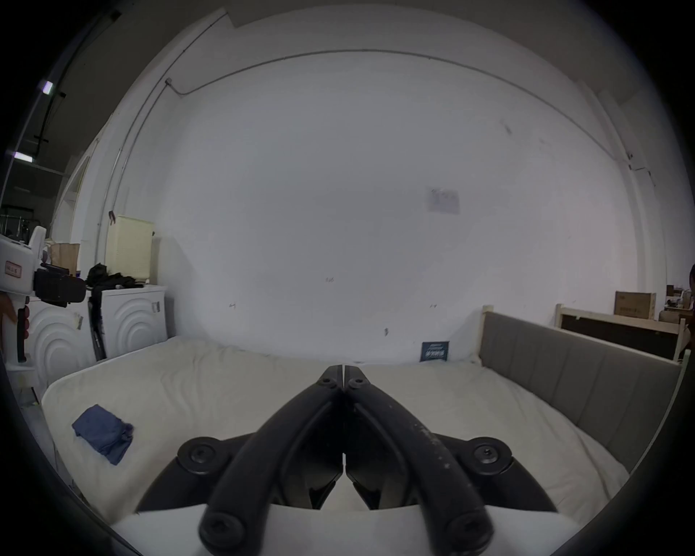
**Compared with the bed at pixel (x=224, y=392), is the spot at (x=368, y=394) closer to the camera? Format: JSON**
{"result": true}

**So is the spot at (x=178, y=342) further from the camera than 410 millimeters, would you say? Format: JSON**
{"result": true}

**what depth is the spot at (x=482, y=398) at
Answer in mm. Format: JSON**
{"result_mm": 608}

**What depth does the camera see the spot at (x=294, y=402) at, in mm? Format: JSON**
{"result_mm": 71}

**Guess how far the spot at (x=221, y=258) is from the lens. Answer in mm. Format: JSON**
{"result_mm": 1208}

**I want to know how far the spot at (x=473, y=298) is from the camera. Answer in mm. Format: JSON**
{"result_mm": 1110}

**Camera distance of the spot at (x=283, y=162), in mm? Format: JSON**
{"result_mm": 1181}

